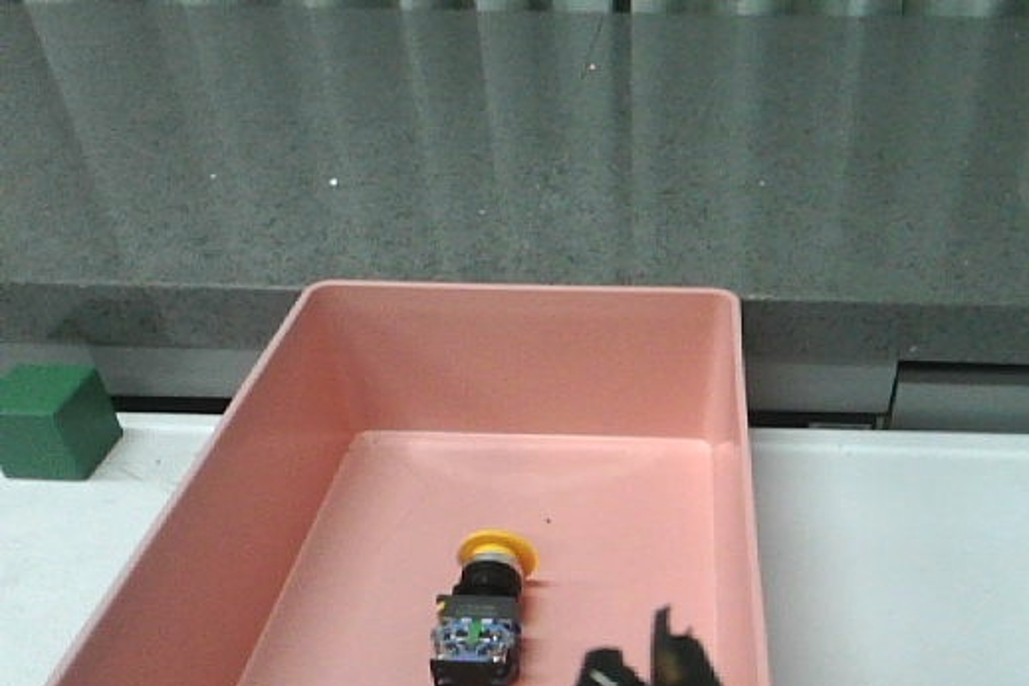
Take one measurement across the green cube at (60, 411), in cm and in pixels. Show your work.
True span ~ 6.5 cm
Edge pixels: (60, 365), (60, 478)
Apparent span = 478 - 365 = 113 px
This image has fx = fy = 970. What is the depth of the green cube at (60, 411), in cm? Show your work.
Distance = focal length * true span / apparent span = 970 * 6.5 / 113 = 55.8 cm
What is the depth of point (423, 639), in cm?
47.2
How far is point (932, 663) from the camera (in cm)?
46.4
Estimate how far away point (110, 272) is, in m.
0.572
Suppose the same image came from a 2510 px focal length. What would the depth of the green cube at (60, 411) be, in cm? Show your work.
Distance = focal length * true span / apparent span = 2510 * 6.5 / 113 = 144.4 cm
